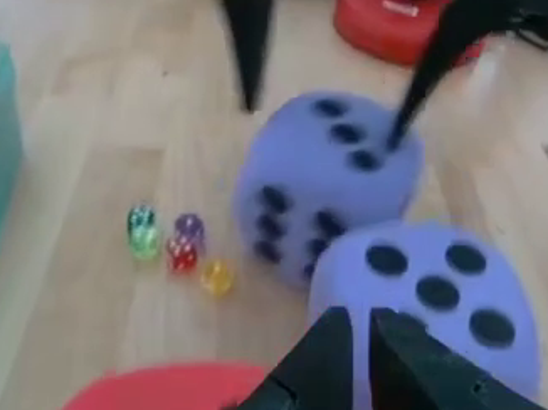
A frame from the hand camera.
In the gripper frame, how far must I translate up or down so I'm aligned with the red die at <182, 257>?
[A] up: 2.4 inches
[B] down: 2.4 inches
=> B
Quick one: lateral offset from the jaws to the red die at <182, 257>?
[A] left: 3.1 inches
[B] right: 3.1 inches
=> A
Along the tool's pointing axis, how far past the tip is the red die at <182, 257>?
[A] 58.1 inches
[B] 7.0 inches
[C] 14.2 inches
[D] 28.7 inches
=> B
